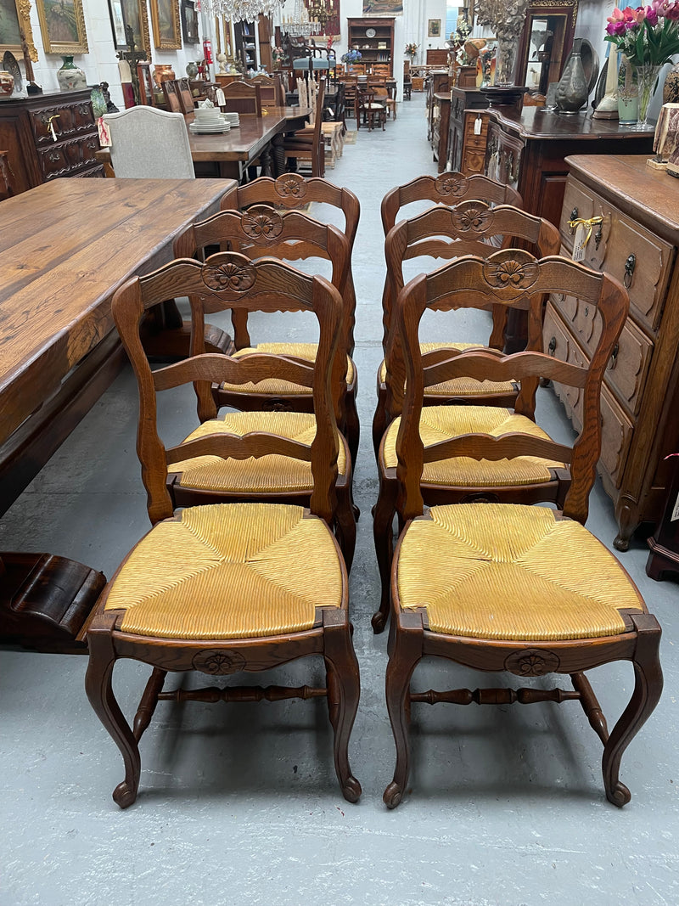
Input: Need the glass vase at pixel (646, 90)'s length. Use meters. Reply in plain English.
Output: 0.24 metres.
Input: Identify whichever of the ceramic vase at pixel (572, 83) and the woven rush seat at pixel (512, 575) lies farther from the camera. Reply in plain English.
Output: The ceramic vase lies farther out.
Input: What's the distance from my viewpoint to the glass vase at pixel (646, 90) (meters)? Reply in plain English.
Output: About 3.26 metres from the camera.
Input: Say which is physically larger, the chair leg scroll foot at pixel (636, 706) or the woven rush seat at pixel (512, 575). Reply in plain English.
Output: Probably the woven rush seat.
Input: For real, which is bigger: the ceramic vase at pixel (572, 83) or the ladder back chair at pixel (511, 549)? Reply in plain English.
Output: The ladder back chair is physically larger.
